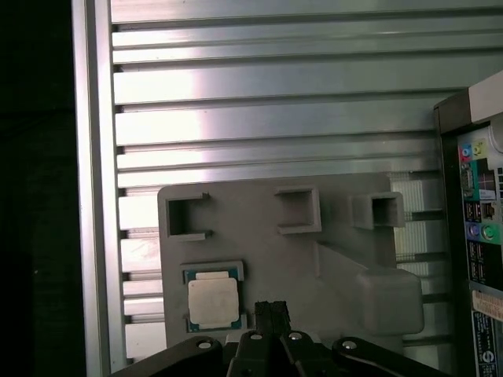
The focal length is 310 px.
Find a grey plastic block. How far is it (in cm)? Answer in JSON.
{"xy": [367, 214], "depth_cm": 25.3}
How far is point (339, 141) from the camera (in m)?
0.299
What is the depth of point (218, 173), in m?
0.296
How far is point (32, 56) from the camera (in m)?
1.115
